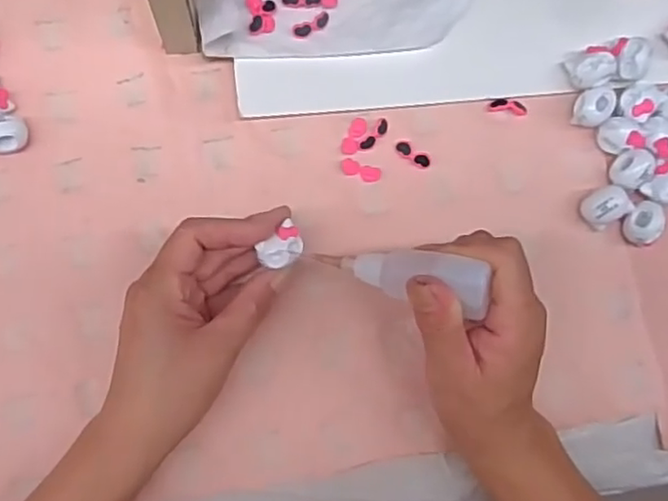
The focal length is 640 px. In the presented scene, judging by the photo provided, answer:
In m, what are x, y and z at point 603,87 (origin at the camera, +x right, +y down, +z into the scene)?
(0.162, -0.100, 0.402)

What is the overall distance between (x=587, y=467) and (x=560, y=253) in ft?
0.41

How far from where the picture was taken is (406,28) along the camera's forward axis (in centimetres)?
39.1

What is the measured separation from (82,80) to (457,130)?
0.774 feet

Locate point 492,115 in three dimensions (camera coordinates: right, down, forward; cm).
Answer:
(9.8, -8.5, 40.8)

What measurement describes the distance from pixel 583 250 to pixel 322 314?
165mm

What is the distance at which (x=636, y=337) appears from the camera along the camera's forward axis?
401 mm

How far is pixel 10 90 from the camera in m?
0.37

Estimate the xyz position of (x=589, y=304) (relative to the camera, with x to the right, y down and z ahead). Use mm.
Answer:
(153, 32, 400)

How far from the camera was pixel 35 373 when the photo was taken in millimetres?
362

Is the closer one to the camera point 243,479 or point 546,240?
point 243,479

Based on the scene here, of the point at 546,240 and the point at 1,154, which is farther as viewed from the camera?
the point at 546,240

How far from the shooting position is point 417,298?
291 millimetres

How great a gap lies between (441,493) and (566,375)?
0.336ft

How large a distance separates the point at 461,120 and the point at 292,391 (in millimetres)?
197

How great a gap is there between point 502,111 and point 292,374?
0.685ft

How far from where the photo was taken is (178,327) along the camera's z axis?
1.039 ft

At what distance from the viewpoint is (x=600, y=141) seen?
40.9cm

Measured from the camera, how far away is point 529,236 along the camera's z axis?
40.0cm

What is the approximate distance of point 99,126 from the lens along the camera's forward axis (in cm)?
38.1
